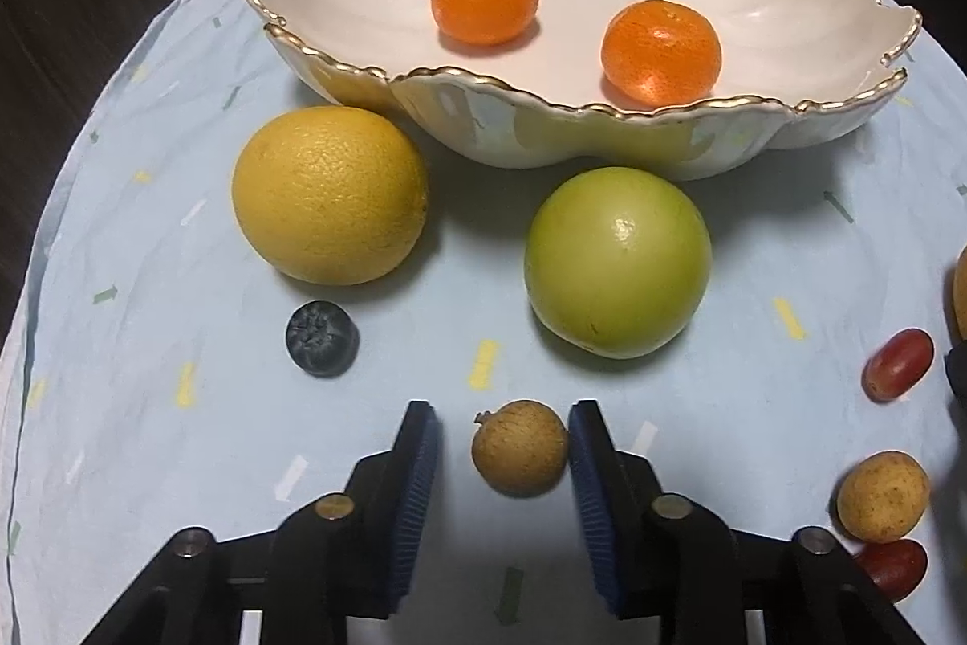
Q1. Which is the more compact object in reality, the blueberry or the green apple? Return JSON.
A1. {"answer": "blueberry"}

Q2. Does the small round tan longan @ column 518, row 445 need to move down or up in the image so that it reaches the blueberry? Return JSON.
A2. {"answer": "up"}

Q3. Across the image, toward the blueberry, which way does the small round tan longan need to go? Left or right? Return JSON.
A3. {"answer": "left"}

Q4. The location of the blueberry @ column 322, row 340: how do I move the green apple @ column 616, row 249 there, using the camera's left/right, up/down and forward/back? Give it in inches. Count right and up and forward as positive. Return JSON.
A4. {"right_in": -3.0, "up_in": -0.9, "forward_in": 1.1}

